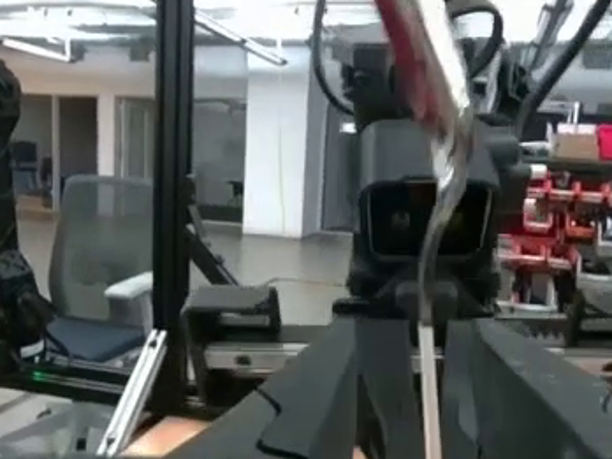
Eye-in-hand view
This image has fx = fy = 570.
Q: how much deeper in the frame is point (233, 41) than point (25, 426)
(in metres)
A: 2.82
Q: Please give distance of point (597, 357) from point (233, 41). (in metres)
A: 5.29
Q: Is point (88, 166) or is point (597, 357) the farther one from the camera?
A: point (88, 166)
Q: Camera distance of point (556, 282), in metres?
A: 2.09
